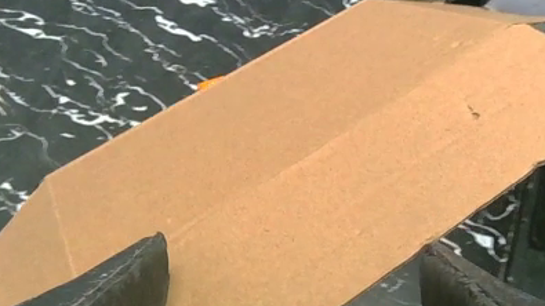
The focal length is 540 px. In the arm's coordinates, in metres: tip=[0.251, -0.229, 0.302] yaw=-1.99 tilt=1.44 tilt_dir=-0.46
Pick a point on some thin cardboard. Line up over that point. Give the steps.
Thin cardboard: pixel (300, 177)
Spot straight below the gripper: (291, 255)
Error right in the image ~ 0.003 m
Error up in the image ~ 0.028 m
Image right, in the arm's axes = (cos(yaw), sin(yaw)) = (cos(-1.99), sin(-1.99)) = (-0.407, -0.913)
Image up, in the arm's axes = (-sin(yaw), cos(yaw)) = (0.913, -0.407)
Move = error right * image right + error up * image up = 0.003 * (-0.407, -0.913) + 0.028 * (0.913, -0.407) = (0.024, -0.014) m
Target = tip + move = (0.251, -0.229) + (0.024, -0.014) = (0.275, -0.243) m
Distance to move = sqrt(0.024**2 + (-0.014)**2) = 0.028 m
Lined up already (within 0.02 m)? 0.028 >= 0.02, so no
